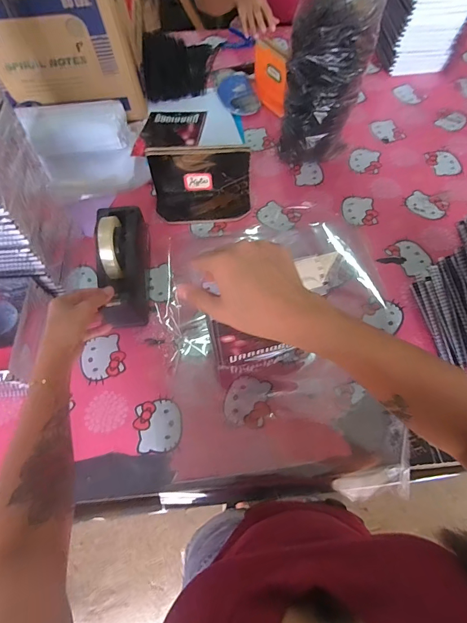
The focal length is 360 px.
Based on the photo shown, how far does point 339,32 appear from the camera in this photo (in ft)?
1.891

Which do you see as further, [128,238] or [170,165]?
[170,165]

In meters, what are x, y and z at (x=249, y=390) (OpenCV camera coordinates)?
(0.027, 0.128, 0.591)

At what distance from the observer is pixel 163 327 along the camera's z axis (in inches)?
25.54

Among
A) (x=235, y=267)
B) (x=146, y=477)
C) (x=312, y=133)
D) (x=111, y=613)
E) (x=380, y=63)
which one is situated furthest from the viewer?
(x=111, y=613)

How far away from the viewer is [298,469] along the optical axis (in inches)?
22.82

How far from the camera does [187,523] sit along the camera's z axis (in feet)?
4.363

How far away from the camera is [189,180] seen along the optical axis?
73.4 cm

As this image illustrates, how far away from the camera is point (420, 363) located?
0.320 m

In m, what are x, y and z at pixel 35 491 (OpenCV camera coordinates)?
(-0.197, 0.179, 0.373)

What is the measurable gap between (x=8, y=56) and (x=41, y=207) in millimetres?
436

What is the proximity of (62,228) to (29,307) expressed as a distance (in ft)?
0.579

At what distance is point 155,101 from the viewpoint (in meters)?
0.935

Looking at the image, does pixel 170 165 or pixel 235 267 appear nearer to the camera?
pixel 235 267

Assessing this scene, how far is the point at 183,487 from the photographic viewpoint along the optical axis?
21.52 inches

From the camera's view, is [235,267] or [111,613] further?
[111,613]

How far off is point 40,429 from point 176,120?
78.1 centimetres

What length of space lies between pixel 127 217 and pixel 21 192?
0.573ft

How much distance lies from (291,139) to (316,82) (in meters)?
0.130

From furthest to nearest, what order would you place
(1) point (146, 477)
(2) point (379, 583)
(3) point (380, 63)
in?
(3) point (380, 63) → (1) point (146, 477) → (2) point (379, 583)

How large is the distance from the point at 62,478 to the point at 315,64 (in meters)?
0.745

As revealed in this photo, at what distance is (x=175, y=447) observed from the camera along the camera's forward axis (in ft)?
1.848

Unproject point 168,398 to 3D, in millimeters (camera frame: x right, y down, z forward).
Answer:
(-104, 140, 597)
